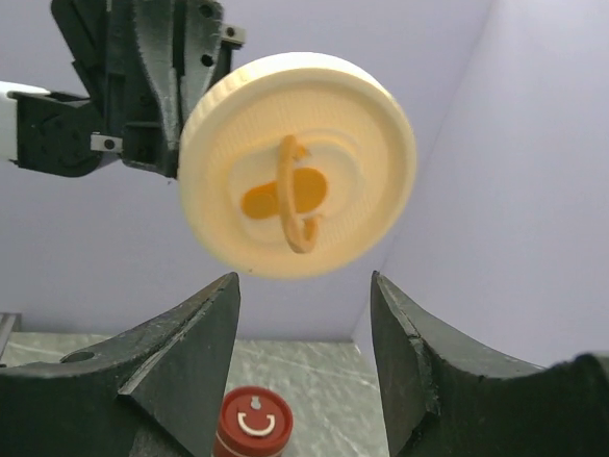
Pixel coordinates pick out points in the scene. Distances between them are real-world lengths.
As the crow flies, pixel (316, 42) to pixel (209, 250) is sixty-one centimetres.
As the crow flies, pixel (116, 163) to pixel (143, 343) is sixty-seven centimetres.
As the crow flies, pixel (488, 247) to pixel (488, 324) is fourteen centimetres.
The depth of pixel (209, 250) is twenty centimetres.
